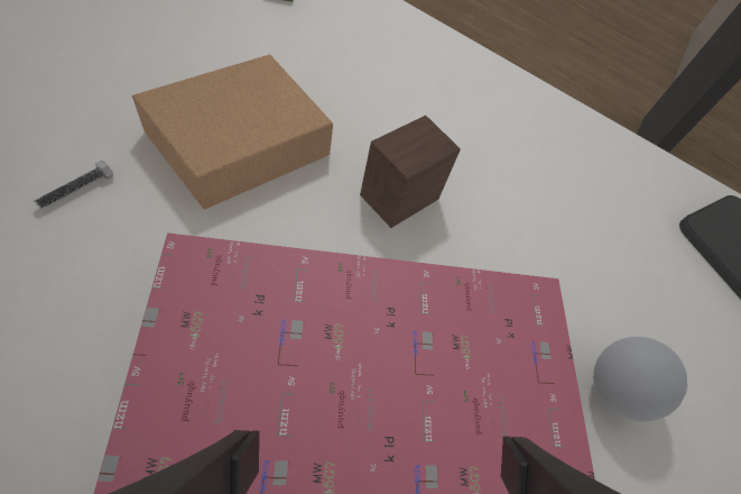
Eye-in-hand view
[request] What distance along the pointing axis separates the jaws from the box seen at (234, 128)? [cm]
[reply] 17.3 centimetres
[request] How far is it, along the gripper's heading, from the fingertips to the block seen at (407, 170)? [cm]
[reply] 15.6 centimetres
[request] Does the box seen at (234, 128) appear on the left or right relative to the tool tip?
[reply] left
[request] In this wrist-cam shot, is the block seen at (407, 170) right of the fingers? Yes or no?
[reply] yes
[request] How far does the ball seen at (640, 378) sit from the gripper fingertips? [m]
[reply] 0.179 metres
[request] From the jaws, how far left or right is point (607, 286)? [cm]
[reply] 15.4 centimetres to the right
